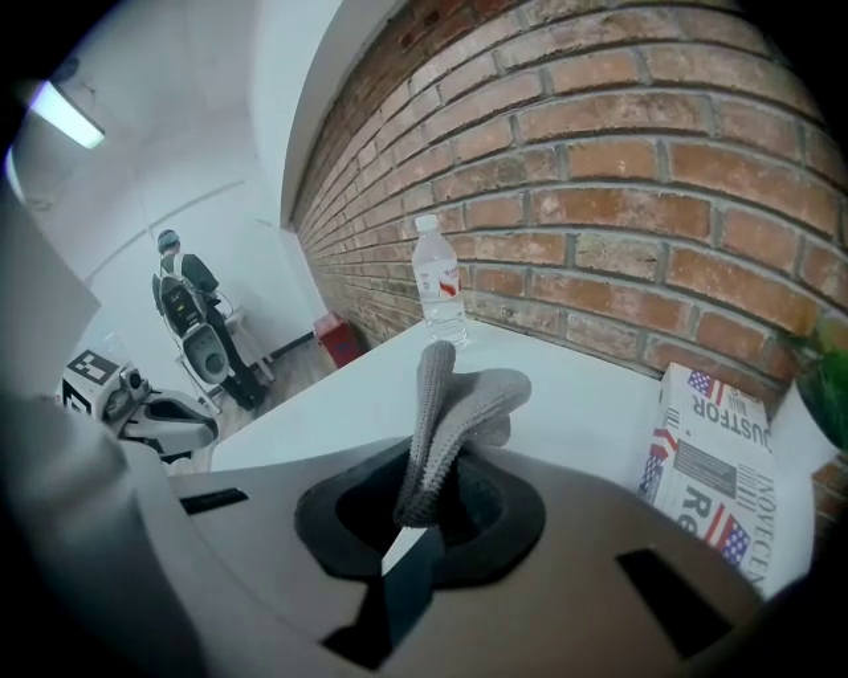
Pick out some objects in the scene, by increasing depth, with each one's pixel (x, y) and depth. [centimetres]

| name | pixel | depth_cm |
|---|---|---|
| clear plastic bottle | [433, 258] | 27.3 |
| red box | [331, 331] | 122.0 |

